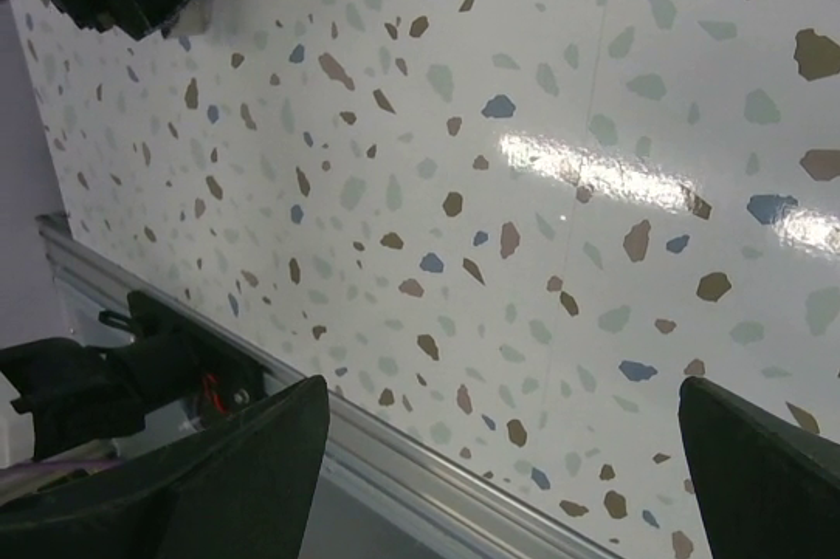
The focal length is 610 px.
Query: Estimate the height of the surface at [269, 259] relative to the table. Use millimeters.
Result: 0
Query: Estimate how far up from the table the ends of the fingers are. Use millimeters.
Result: 150
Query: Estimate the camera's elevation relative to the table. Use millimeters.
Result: 256
